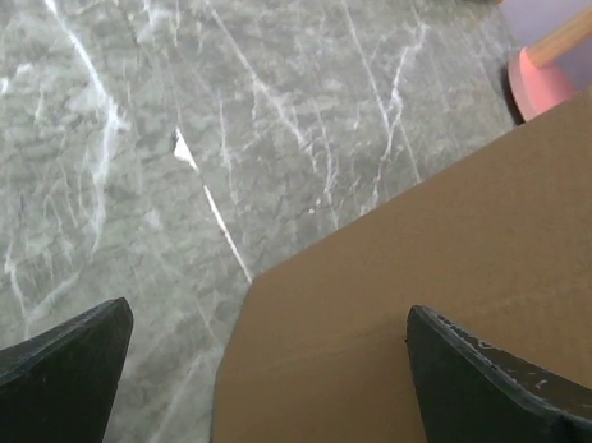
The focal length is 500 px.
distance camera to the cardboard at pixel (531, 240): 13.5 cm
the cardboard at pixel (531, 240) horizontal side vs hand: right
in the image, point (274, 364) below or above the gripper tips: below
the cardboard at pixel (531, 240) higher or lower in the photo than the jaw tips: higher
